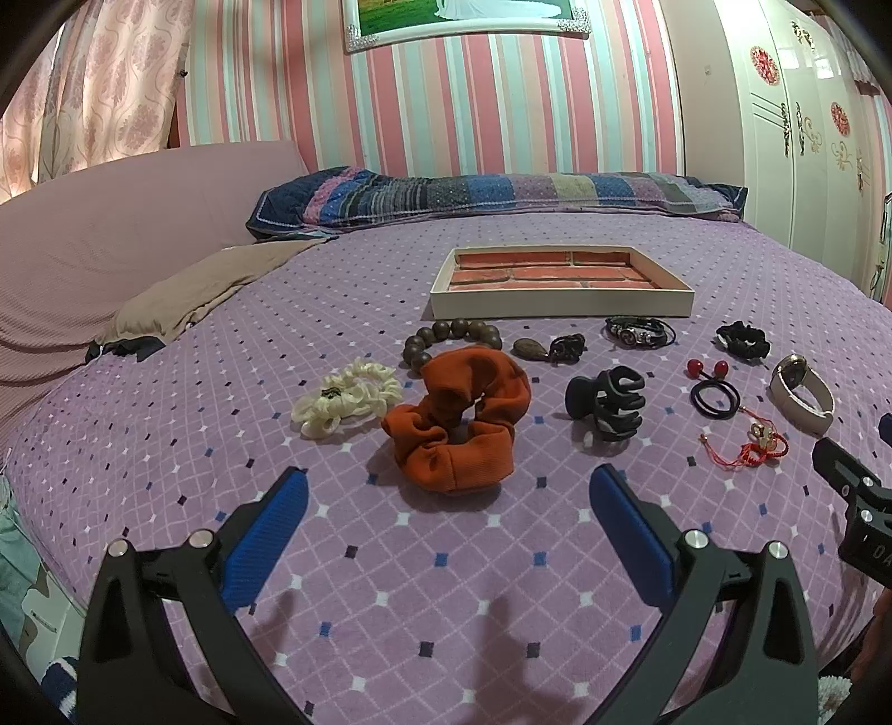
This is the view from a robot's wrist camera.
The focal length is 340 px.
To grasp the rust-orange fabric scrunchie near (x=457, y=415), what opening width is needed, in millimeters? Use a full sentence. A gripper closing on the rust-orange fabric scrunchie near (x=457, y=415) needs an opening of about 63 millimeters.
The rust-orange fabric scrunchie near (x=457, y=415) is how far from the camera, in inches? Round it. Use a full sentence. The depth of the rust-orange fabric scrunchie near (x=457, y=415) is 8 inches.
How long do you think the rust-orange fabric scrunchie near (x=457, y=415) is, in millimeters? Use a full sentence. Measured along its longest side, the rust-orange fabric scrunchie near (x=457, y=415) is about 94 millimeters.
